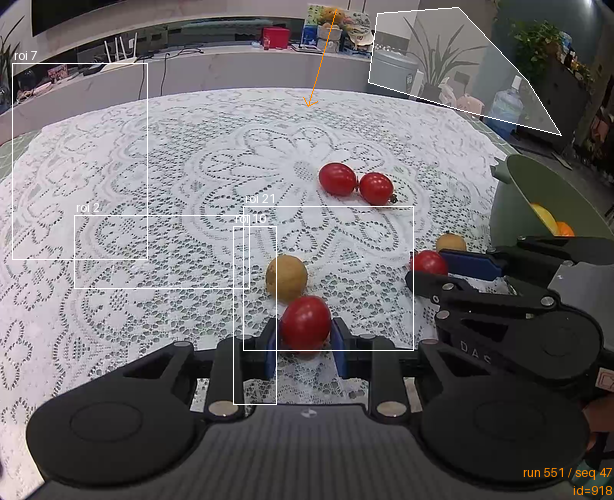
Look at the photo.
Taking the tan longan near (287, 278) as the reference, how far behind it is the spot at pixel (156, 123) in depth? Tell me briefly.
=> Looks like 6.3 inches.
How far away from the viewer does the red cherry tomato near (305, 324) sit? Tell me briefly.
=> Around 5.5 inches.
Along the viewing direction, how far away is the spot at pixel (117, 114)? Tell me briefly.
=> 14.0 inches, roughly.
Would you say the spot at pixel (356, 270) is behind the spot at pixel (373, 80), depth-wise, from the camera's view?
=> no
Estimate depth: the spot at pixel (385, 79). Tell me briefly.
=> Roughly 49.7 inches.
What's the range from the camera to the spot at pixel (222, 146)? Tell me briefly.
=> 11.8 inches or so.
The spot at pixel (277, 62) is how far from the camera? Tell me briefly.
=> 48.6 inches from the camera.
